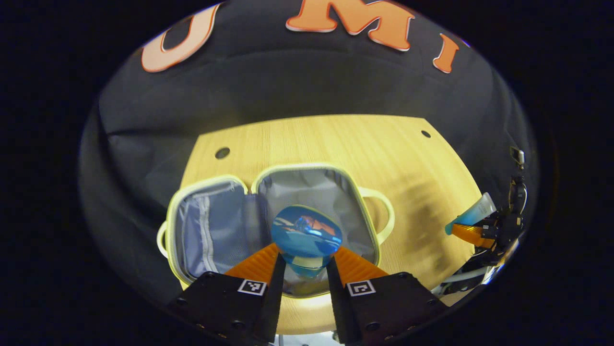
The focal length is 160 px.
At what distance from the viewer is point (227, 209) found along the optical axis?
27.6 centimetres

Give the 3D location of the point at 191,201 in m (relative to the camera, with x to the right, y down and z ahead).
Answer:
(-0.268, 0.067, 0.281)

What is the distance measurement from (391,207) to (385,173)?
0.156 meters

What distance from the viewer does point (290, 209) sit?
0.106 m

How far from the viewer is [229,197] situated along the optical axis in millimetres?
293

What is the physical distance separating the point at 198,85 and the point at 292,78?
0.286 meters

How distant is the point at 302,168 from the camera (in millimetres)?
336

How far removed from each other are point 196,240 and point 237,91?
462 mm

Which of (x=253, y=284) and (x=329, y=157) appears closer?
(x=253, y=284)

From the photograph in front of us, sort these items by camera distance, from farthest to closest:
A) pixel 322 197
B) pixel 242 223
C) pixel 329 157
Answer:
pixel 329 157, pixel 322 197, pixel 242 223

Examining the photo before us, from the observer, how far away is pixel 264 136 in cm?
49.1

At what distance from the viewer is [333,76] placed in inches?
14.58

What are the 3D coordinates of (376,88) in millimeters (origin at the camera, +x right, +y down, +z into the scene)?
(253, -356, 425)

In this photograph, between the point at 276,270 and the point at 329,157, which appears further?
the point at 329,157

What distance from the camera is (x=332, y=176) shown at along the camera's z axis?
34.7 centimetres

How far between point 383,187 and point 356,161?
121 mm

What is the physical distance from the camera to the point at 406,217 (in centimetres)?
31.1

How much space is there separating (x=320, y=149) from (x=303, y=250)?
15.92 inches

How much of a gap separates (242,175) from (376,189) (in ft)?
1.182

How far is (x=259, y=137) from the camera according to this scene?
489mm

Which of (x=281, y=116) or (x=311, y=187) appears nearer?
(x=311, y=187)

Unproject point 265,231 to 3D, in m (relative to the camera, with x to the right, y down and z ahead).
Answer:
(-0.073, 0.112, 0.251)

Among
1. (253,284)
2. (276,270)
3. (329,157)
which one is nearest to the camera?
(253,284)
